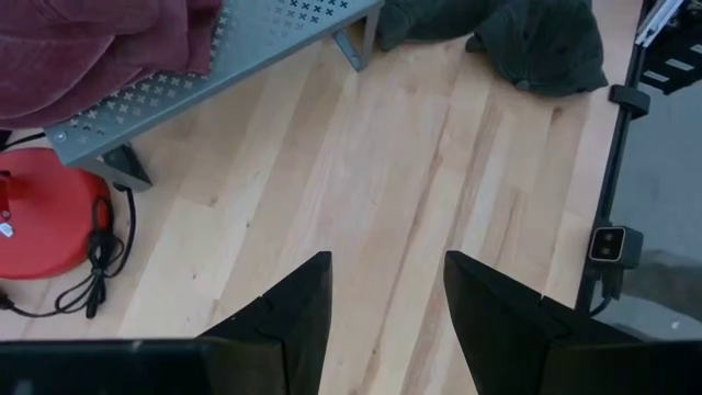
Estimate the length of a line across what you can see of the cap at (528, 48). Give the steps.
Actual size ≈ 17.3 cm
Edges: (466, 48), (602, 48)
Size in the image = 602 - 466 = 136 px
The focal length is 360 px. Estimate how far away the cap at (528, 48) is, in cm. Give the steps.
Depth = focal length × actual size / size in the image = 360 × 17.3 / 136 = 45.8 cm
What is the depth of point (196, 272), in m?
0.416
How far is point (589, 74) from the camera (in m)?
0.469
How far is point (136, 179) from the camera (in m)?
0.392
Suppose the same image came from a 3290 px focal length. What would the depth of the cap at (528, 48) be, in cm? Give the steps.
Depth = focal length × actual size / size in the image = 3290 × 17.3 / 136 = 418.5 cm
